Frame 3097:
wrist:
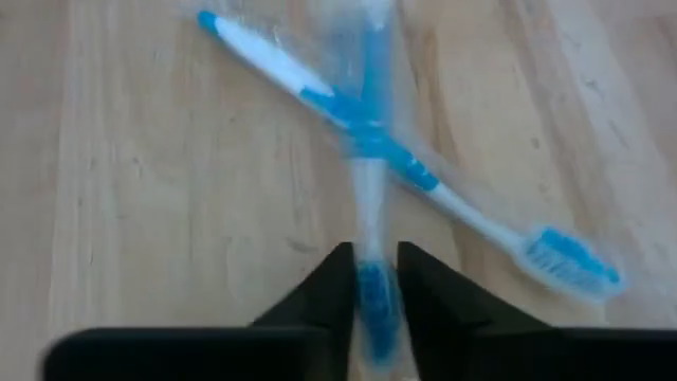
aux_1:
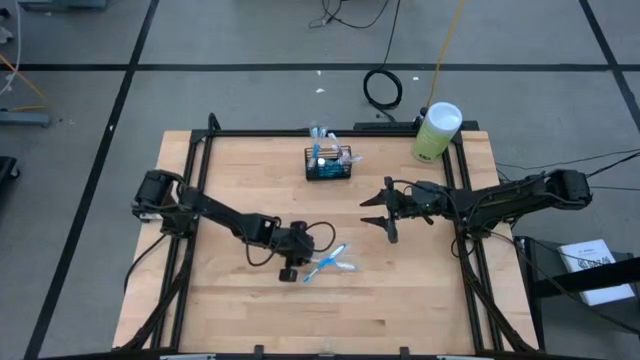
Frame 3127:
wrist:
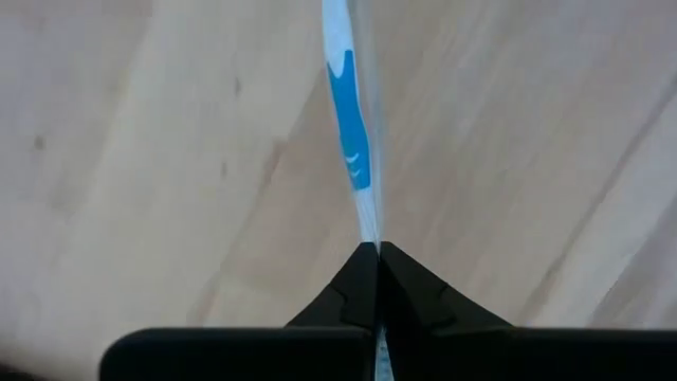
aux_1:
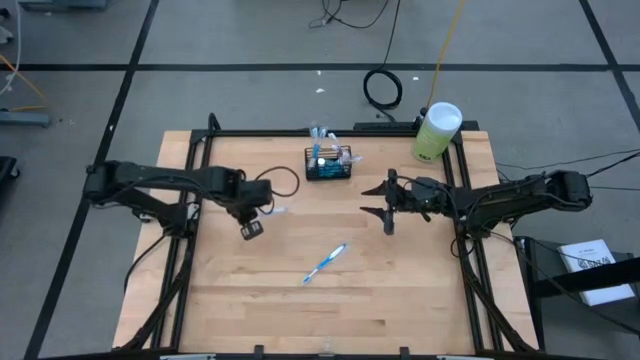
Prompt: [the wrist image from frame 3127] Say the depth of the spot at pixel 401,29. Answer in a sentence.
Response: I'd estimate 19.0 centimeters.

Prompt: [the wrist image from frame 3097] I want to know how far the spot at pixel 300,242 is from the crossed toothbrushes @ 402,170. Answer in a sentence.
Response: I get 4.4 centimeters.

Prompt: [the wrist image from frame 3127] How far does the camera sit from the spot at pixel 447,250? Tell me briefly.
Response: 21.4 centimeters from the camera.

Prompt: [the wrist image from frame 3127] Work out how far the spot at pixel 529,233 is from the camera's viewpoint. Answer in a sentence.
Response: The camera is 21.5 centimeters from the spot at pixel 529,233.

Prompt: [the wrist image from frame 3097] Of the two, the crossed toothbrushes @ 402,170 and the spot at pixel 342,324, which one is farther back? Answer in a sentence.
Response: That would be the crossed toothbrushes @ 402,170.

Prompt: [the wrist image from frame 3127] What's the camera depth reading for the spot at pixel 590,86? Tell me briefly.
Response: Roughly 20.1 centimeters from the viewpoint.

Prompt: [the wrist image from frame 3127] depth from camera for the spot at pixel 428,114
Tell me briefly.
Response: Looks like 19.9 centimeters.

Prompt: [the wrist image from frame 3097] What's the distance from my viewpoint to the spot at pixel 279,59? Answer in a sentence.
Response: The spot at pixel 279,59 sits about 13.2 centimeters away.

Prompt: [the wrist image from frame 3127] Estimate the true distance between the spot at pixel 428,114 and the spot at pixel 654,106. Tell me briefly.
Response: Looks like 13.8 centimeters.

